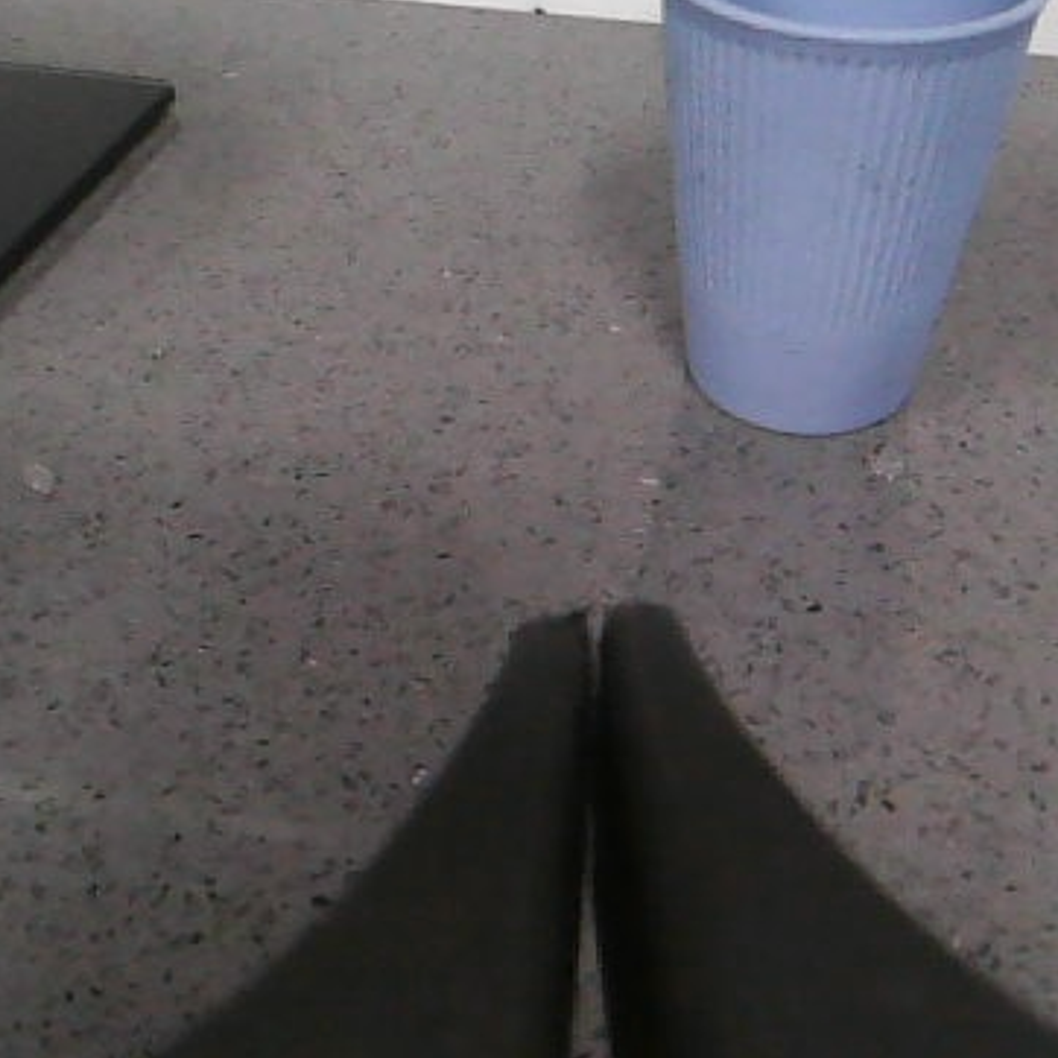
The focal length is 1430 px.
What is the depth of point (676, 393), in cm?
34.8
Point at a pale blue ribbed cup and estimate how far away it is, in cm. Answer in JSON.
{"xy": [846, 36], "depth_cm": 26.3}
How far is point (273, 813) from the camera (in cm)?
24.7
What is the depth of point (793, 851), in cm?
7.8
